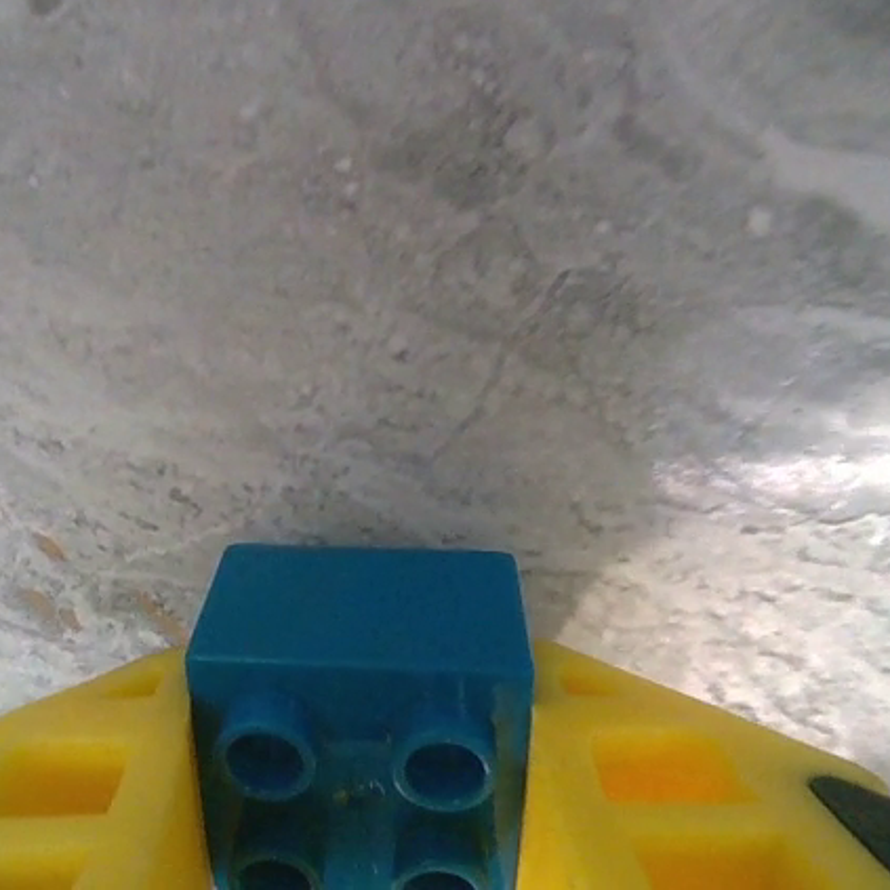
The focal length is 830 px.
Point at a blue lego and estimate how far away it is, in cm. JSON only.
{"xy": [362, 678], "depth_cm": 7.3}
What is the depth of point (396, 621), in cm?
7.9
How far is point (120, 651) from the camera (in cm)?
10.8
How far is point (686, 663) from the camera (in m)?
0.099
